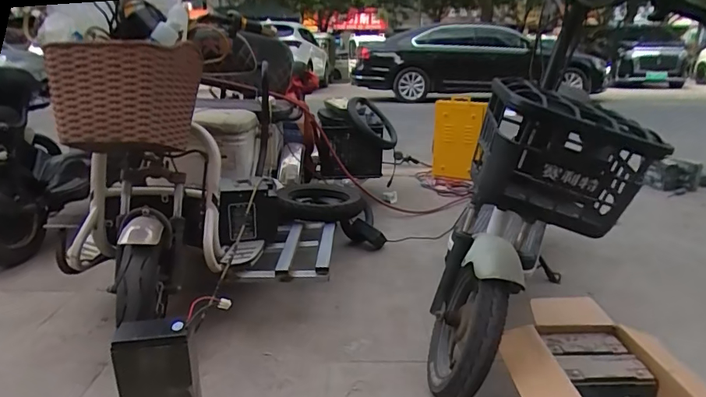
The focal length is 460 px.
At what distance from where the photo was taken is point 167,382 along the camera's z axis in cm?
91.1

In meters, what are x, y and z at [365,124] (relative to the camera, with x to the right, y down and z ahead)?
(0.067, -0.385, 2.363)

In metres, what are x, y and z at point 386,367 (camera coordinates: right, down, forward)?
(0.090, 0.448, 1.212)

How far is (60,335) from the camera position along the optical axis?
1.411 metres

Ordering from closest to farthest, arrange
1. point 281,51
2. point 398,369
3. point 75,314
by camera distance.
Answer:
1. point 398,369
2. point 75,314
3. point 281,51

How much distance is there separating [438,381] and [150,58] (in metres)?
0.991

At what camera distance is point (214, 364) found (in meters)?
1.230

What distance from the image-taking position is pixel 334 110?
2481mm

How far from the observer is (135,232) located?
3.979 feet

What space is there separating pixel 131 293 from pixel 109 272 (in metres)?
0.587

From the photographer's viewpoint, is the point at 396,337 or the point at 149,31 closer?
the point at 149,31

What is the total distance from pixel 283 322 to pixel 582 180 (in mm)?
962

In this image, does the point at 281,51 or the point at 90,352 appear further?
the point at 281,51

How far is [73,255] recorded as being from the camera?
1340 mm

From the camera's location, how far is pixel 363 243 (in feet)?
6.621

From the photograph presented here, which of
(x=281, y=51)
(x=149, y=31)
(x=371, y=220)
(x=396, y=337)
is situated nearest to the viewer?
(x=149, y=31)

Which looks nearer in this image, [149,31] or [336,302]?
[149,31]

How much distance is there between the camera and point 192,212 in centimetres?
137.8

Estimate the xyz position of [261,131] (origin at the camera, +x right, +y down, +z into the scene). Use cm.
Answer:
(-36.8, -27.1, 183.5)

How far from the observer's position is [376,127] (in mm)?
2436

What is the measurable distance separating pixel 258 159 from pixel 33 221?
1020 mm

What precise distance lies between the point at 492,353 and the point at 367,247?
1.142 meters

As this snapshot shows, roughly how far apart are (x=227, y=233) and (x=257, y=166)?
0.333 metres
